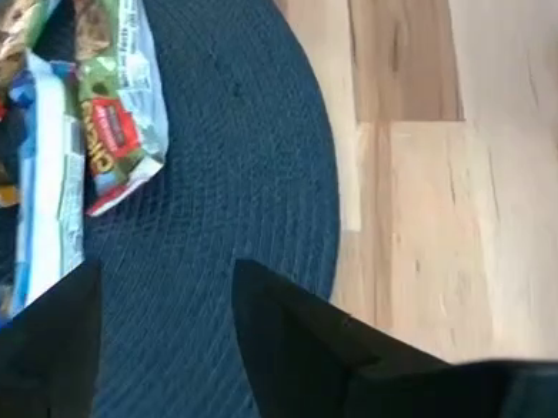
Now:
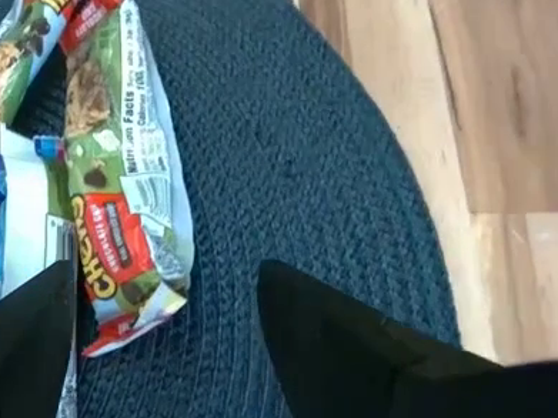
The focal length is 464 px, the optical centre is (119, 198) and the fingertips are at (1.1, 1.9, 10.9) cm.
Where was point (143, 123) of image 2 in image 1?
[134, 52]
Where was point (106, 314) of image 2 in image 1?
[105, 184]
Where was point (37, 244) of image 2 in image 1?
[57, 134]
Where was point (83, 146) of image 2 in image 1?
[90, 66]
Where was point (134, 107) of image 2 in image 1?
[128, 40]
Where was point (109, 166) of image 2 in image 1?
[109, 81]
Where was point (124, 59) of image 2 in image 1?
[121, 3]
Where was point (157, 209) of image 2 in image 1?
[143, 111]
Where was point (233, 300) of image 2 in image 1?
[194, 178]
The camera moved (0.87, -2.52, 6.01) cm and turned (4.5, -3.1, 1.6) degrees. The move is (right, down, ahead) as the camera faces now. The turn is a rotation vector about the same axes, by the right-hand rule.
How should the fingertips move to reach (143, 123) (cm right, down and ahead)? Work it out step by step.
Same point in image 1: (134, 52)
Lens distortion: small
Corrected for the turn = (134, 52) rotated by (-4.5, 3.1, -1.6) degrees = (155, 90)
Disparity in y = 90 − 123 = -33 px
Pixels from centre = 90 − 198 = -108 px
Depth = (focal length × move down − pixels from centre × move ahead) / disparity = (464 × (-2.52) − (-108) × 6.01) / (-33) = (-1169.28 − (-649.08)) / (-33) = -520.2 / (-33) = 15.8 cm
Right of the camera = (x − centre x) × depth / focal length = (143 − 119) × 15.8 / 464 = 0.8 cm
Down from the camera = (y − centre y) × depth / focal length = (123 − 198) × 15.8 / 464 = -2.6 cm
From the fingertips = (right, down, depth) − fingertips = (0.8, -2.6, 15.8) − (1.1, 1.9, 10.9) = (-0.3, -4.5, 4.9) cm
Between the fingers? no
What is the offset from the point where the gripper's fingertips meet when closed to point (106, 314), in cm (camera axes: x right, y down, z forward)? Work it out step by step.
Same point in image 1: (105, 184)
Lens distortion: small
Corrected for the turn = (105, 184) rotated by (-4.5, 3.1, -1.6) degrees = (130, 221)
Disparity in y = 221 − 314 = -93 px
Pixels from centre = 221 − 198 = 23 px
Depth = (focal length × move down − pixels from centre × move ahead) / disparity = (464 × (-2.52) − 23 × 6.01) / (-93) = (-1169.28 − 138.23) / (-93) = -1307.51 / (-93) = 14.1 cm
Right of the camera = (x − centre x) × depth / focal length = (106 − 119) × 14.1 / 464 = -0.4 cm
Down from the camera = (y − centre y) × depth / focal length = (314 − 198) × 14.1 / 464 = 3.5 cm
From the fingertips = (right, down, depth) − fingertips = (-0.4, 3.5, 14.1) − (1.1, 1.9, 10.9) = (-1.5, 1.6, 3.2) cm
Between the fingers? no
